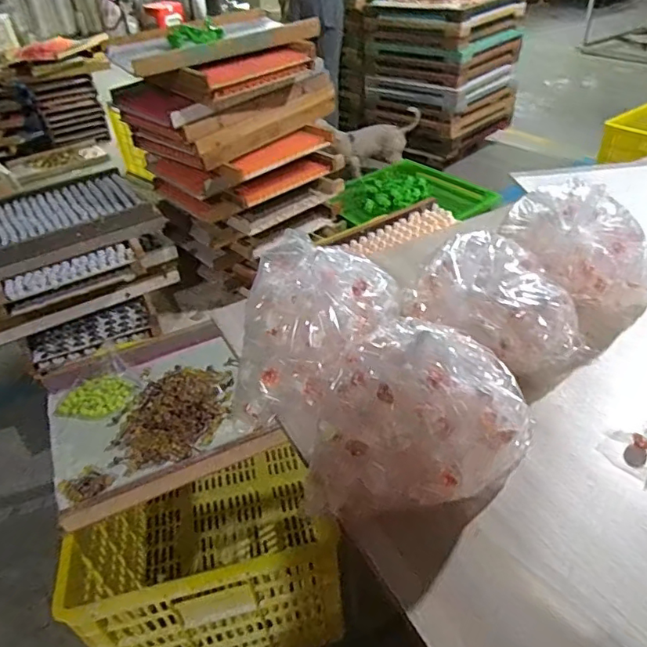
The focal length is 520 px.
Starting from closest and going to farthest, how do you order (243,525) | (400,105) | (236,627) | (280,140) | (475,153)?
1. (236,627)
2. (243,525)
3. (280,140)
4. (400,105)
5. (475,153)

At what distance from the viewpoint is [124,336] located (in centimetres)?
149.1

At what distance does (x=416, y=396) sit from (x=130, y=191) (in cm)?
129.8

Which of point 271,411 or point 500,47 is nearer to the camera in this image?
point 271,411

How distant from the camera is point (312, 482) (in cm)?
50.5

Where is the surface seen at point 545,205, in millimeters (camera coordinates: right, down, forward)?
(287, -152, 675)

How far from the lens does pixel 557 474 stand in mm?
535

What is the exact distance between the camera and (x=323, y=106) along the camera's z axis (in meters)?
1.685

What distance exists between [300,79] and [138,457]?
1149mm

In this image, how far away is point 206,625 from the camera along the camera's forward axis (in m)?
0.899

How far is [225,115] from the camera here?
1415 millimetres

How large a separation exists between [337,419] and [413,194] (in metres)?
1.735

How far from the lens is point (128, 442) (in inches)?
38.46

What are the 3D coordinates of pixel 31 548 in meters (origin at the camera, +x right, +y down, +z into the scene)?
(-0.633, 0.488, 1.132)

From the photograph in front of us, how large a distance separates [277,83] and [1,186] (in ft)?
4.138

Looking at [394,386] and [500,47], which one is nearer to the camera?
[394,386]

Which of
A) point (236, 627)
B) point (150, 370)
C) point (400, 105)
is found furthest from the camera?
point (400, 105)

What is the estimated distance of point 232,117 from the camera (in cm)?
143.0

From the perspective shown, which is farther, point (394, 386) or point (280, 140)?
point (280, 140)

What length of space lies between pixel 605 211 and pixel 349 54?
217.7cm

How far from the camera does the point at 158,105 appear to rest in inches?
61.14

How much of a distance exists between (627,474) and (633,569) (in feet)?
0.339

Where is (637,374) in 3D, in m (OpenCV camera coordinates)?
(0.380, 0.062, 0.632)
